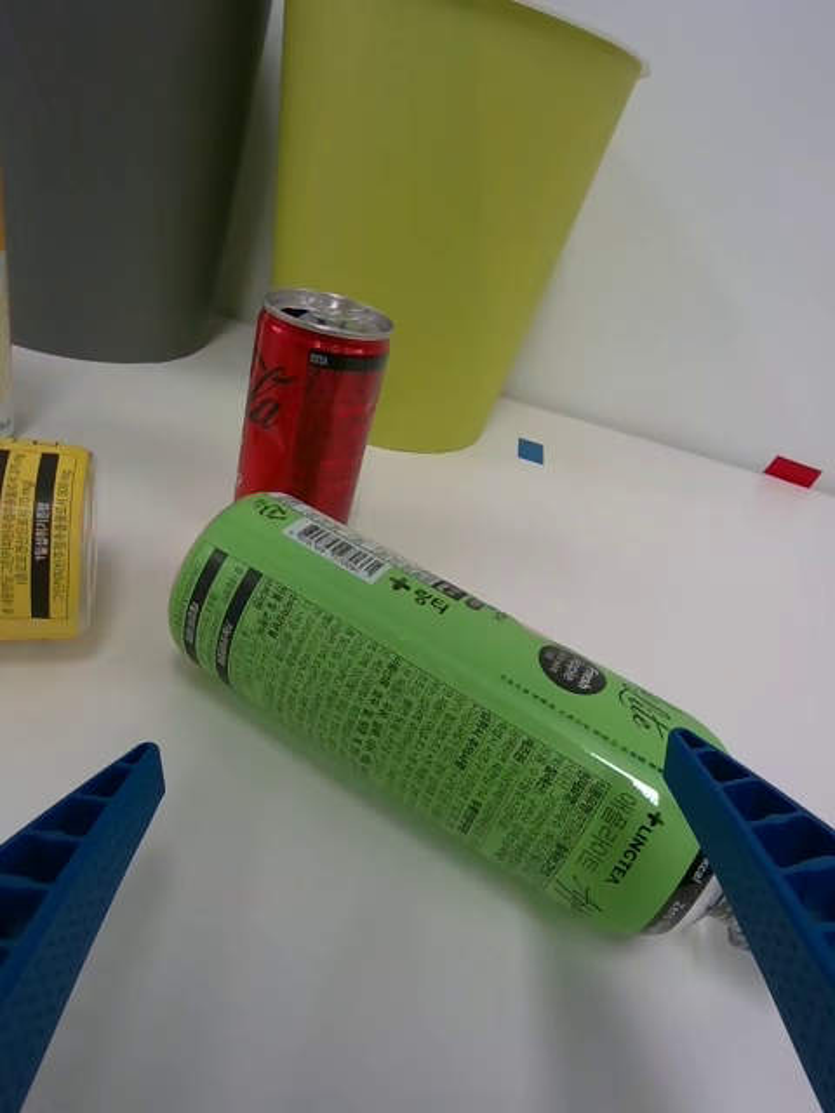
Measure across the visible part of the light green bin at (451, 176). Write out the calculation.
Real size ≈ 16.6 cm
Edge pixels: (278, 217), (568, 230)
Size in the image = sqrt((568 - 278)^2 + (230 - 217)^2) = 290 px
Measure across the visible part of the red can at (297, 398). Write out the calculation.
Real size ≈ 4.9 cm
Edge pixels: (251, 388), (373, 416)
Size in the image = sqrt((373 - 251)^2 + (416 - 388)^2) = 125 px
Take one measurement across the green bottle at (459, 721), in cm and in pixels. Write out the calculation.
Real size ≈ 6.0 cm
Edge pixels: (411, 808), (516, 621)
Size in the image = sqrt((516 - 411)^2 + (808 - 621)^2) = 214 px
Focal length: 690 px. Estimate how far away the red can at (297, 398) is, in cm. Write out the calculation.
Distance = focal length * real size / size in the image = 690 * 4.9 / 125 = 27.0 cm
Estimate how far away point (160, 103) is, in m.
0.35
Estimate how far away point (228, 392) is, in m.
0.44
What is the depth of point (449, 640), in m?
0.18
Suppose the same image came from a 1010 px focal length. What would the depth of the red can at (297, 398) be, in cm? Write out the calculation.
Distance = focal length * real size / size in the image = 1010 * 4.9 / 125 = 39.6 cm
